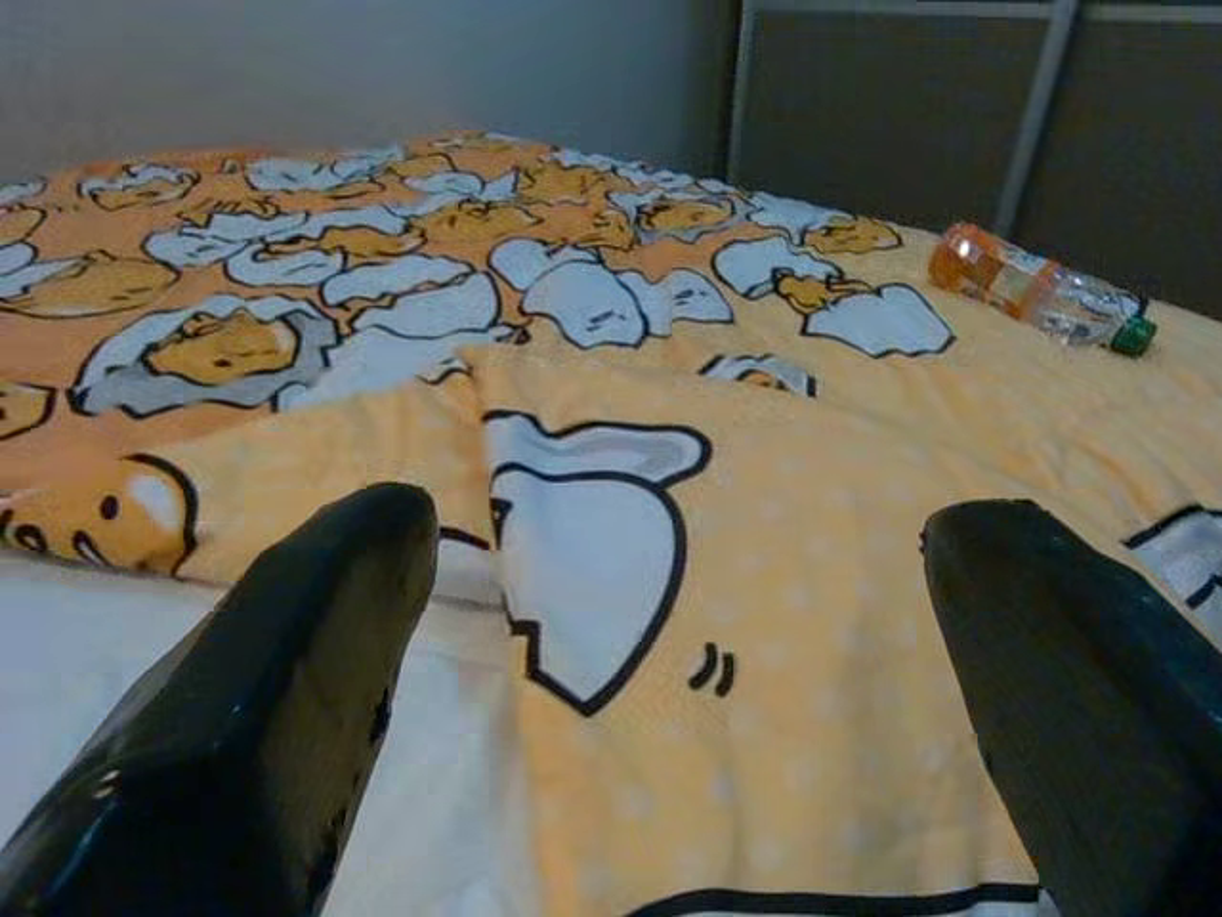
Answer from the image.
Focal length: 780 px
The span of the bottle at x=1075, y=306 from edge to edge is 5.5 centimetres.
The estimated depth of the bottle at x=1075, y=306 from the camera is 61.7 centimetres.
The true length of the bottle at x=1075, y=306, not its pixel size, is 17.6 centimetres.
